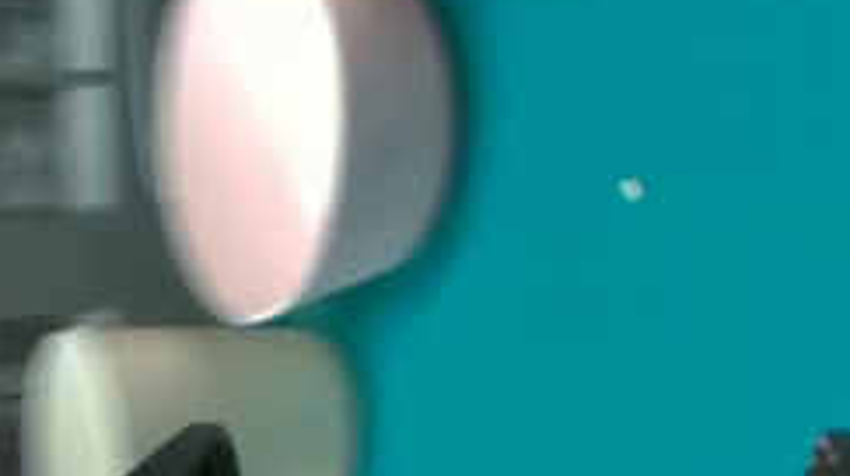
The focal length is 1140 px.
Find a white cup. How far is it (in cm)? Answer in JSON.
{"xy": [124, 379], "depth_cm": 32.5}
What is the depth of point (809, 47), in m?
0.24
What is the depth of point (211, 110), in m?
0.38
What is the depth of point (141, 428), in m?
0.32
